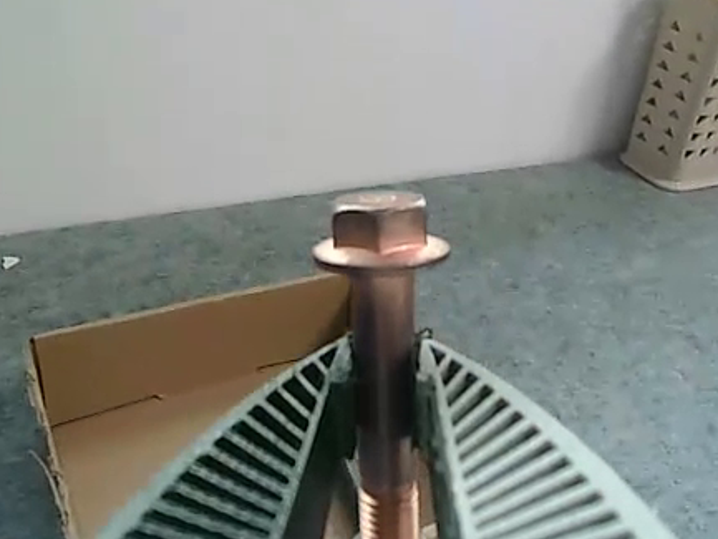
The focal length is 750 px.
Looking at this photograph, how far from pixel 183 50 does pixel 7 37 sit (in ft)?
0.308

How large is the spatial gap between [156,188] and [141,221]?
24 mm

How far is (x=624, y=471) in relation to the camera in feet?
1.185

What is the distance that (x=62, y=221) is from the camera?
48.3 centimetres

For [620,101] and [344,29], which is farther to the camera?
[620,101]

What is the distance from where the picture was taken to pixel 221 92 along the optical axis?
1.576ft

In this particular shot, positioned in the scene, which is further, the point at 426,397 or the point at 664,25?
the point at 664,25

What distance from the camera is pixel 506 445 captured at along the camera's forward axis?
0.316ft

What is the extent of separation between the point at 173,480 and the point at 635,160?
62.3 cm

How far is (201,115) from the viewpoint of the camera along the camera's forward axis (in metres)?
0.483

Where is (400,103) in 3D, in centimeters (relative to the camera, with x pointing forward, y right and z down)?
(54.5, 3.0, -12.2)

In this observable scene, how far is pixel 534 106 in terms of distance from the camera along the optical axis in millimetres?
604

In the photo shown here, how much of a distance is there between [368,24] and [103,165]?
0.194 metres

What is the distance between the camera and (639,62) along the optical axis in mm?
628

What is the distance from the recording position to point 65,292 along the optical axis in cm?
42.9

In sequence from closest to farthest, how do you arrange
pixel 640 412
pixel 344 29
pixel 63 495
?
pixel 63 495 < pixel 640 412 < pixel 344 29

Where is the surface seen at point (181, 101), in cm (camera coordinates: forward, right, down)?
(47.3, -11.1, -10.5)

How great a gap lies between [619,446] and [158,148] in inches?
12.86

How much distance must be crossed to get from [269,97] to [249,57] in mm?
31

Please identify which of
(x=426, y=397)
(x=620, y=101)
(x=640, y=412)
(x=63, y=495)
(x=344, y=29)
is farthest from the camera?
(x=620, y=101)

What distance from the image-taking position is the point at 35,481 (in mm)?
325

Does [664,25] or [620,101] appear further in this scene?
[620,101]

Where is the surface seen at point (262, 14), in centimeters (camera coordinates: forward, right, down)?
(46.4, -5.9, -15.8)
